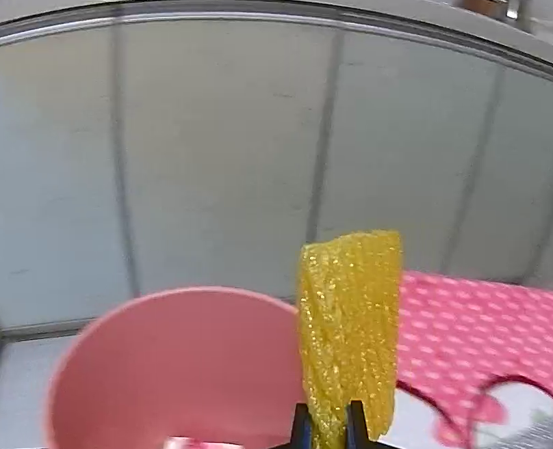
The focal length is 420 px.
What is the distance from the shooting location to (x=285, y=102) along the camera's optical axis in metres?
0.77

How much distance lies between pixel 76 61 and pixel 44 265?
1.383ft

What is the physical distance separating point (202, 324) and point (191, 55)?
514mm

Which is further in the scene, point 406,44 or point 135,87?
point 406,44

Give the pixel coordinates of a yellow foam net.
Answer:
(351, 346)

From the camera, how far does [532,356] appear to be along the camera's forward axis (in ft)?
1.01

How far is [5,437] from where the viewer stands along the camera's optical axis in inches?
25.64

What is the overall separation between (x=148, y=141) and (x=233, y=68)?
0.648 ft

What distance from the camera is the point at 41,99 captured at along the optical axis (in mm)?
650

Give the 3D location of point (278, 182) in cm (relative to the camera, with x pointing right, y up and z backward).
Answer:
(0.2, 8.4, -85.0)

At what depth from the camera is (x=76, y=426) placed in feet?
0.84

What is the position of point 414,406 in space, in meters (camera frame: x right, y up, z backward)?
(0.094, -0.123, -0.259)

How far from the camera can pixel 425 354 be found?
30.5 cm

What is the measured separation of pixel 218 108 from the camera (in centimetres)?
74.9

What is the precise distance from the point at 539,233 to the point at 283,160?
0.82m

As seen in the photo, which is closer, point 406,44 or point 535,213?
point 406,44

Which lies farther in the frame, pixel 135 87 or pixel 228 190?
pixel 228 190

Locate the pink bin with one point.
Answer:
(156, 387)

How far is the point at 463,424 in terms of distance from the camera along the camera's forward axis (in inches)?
9.69
